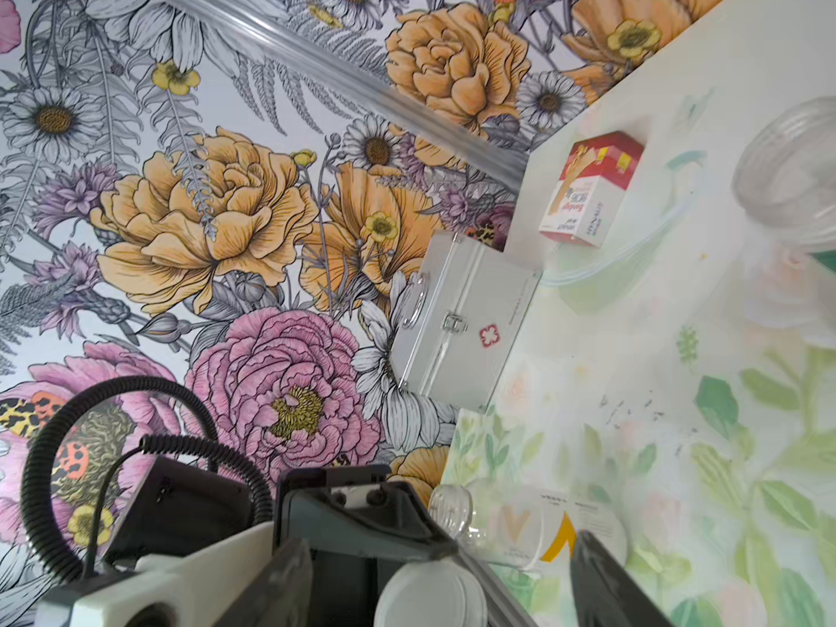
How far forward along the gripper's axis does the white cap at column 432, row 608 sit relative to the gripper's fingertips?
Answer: Approximately 0.019 metres.
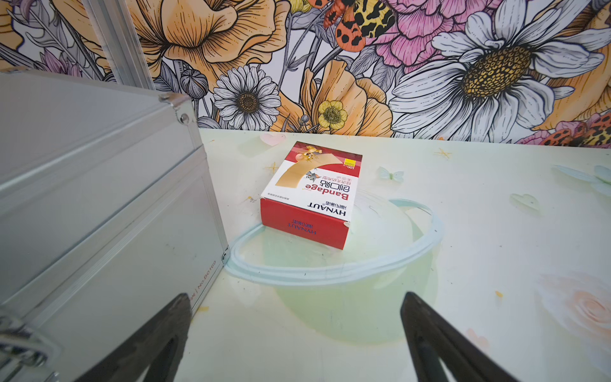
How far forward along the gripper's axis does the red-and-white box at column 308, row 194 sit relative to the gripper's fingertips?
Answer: Approximately 0.151 metres.
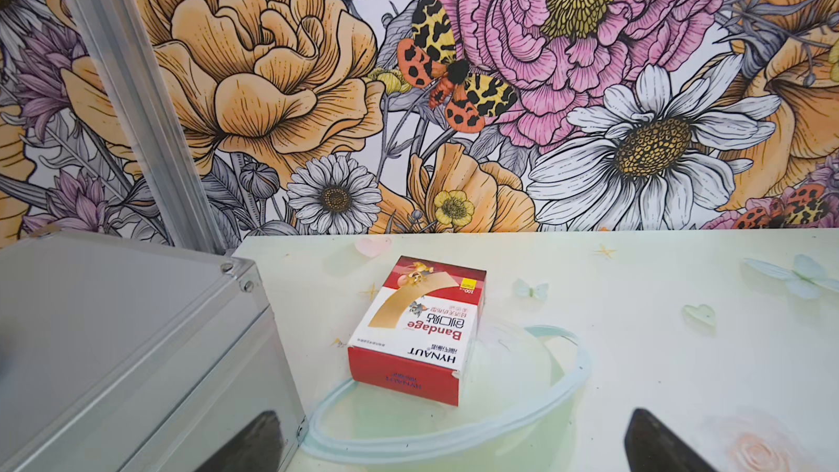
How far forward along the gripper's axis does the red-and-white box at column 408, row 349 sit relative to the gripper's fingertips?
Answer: Approximately 0.165 metres.
